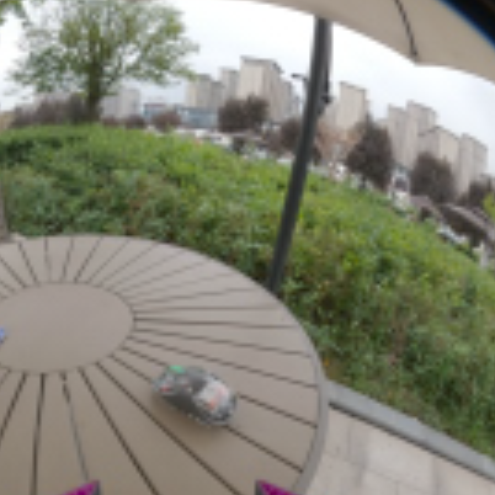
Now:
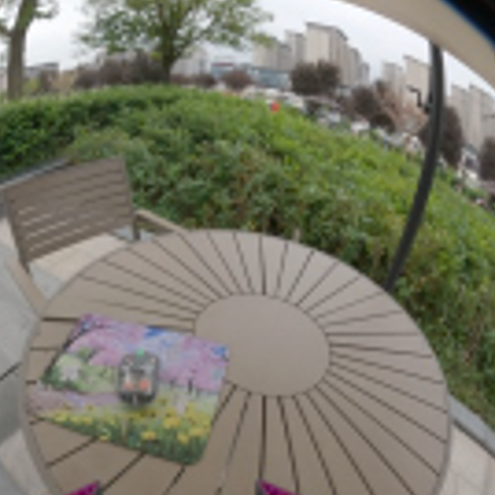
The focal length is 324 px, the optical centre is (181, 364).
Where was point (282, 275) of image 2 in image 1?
[107, 265]
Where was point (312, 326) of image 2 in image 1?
[119, 306]
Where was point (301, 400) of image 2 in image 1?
[70, 376]
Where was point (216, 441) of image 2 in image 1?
out of view
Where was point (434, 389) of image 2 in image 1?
[291, 362]
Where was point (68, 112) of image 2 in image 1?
out of view
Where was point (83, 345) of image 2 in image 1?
out of view
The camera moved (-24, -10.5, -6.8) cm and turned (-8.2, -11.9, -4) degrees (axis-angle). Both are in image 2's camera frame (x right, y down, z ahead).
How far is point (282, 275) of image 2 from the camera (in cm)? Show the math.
Match in image 1: (107, 265)
Lens distortion: too large to triangulate
Depth by eye ≈ 70.4 cm
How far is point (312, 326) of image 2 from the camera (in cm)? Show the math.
Match in image 1: (119, 306)
Lens distortion: too large to triangulate
Depth by eye ≈ 59.4 cm
